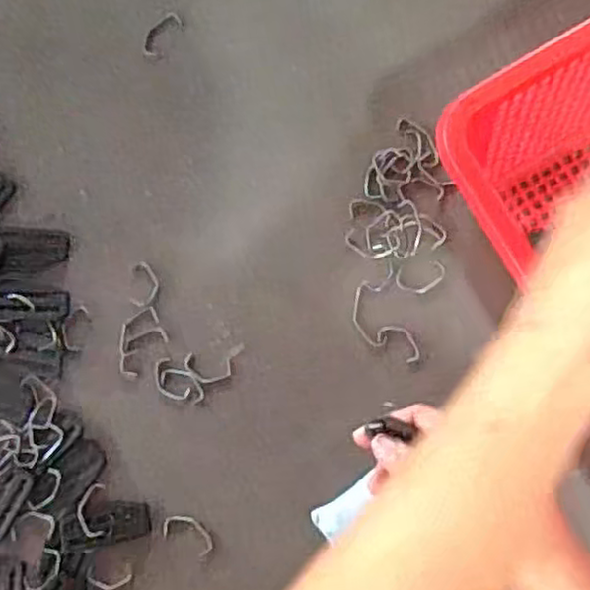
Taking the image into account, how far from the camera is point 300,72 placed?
1.661 ft

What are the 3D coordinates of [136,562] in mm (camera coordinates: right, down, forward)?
(-108, 183, 472)

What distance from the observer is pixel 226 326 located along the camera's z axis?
0.489 m

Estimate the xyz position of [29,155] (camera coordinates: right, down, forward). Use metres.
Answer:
(-0.198, -0.104, 0.517)

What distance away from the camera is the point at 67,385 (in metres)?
0.490

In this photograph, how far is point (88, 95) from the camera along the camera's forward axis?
519 mm

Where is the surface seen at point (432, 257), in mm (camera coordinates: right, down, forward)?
(96, -26, 485)

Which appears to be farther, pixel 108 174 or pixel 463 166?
pixel 108 174

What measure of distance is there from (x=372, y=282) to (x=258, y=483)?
159 mm

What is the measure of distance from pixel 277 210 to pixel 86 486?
23.4 cm

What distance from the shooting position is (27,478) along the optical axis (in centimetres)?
47.9

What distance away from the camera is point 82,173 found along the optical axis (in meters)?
0.510

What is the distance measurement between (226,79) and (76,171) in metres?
0.129

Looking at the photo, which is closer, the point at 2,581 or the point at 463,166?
the point at 463,166

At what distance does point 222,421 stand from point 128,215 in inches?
6.41

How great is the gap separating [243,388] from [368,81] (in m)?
0.236

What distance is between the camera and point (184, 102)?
1.680ft

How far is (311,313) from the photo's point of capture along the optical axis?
485 mm

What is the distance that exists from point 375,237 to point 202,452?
0.192 meters

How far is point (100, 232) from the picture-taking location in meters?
0.501

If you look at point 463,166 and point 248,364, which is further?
point 248,364
